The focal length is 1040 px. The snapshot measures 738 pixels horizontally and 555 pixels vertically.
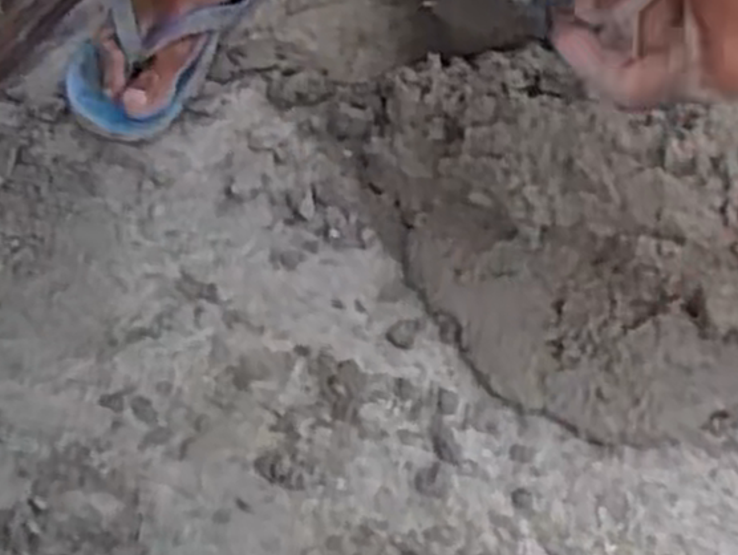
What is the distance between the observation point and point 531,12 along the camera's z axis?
71.4 cm

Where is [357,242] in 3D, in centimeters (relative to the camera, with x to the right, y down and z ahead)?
(-0.9, -2.3, 68.1)

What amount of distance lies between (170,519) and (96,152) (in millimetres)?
264

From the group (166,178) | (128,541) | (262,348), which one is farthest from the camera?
(166,178)

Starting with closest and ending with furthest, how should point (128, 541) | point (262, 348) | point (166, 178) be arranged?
point (128, 541) < point (262, 348) < point (166, 178)

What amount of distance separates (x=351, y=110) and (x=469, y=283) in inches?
6.08

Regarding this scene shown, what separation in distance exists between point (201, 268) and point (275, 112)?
0.143 metres

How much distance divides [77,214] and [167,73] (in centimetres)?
12.6

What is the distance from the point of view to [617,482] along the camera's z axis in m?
0.603

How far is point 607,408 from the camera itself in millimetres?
611

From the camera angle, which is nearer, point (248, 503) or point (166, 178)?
point (248, 503)

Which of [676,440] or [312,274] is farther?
[312,274]

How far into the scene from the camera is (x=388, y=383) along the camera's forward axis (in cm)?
63.0

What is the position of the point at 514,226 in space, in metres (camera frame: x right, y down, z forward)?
(0.085, -0.031, 0.634)

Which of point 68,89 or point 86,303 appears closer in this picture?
point 86,303

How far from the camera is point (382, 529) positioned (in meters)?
0.580

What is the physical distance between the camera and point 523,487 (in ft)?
1.956

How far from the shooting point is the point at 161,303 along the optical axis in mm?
650

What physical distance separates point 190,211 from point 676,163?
0.999 ft

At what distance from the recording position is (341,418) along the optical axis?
2.018 ft

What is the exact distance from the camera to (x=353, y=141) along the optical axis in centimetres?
70.0

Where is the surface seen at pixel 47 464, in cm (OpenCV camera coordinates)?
(-18.7, 10.8, 59.3)

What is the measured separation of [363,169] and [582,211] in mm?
160
